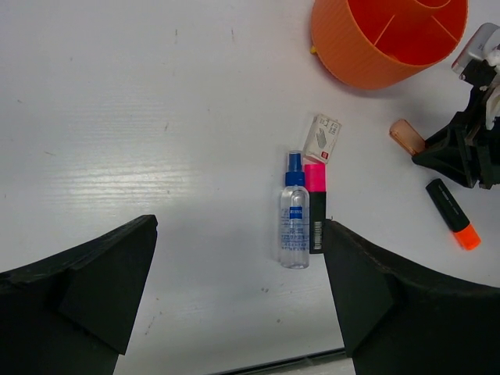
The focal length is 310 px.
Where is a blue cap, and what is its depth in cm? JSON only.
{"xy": [295, 176], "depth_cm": 34.1}
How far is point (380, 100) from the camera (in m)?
0.398
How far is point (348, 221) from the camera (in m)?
0.379
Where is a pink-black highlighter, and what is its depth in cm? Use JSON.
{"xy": [315, 171], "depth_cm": 35.5}
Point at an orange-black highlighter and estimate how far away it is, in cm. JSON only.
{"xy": [464, 232], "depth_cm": 40.7}
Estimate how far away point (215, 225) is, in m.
0.338
